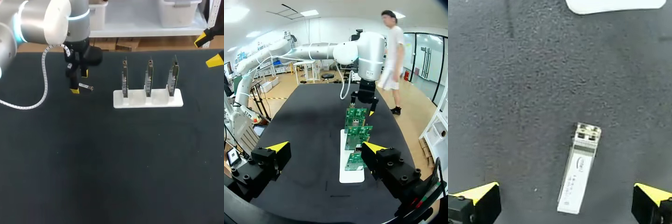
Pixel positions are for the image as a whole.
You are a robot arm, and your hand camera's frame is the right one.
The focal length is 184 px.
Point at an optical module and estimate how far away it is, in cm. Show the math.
Location: (577, 166)
Endpoints: (566, 166), (589, 172)
Span in pixels = √((589 - 566)² + (172 - 166)²) = 24 px
Actual span ≈ 1.4 cm
Distance = focal length · actual span / span in pixels = 184 · 1.4 / 24 = 10.7 cm
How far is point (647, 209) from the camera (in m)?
0.08
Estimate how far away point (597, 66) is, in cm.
11.3
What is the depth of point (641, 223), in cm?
8.6
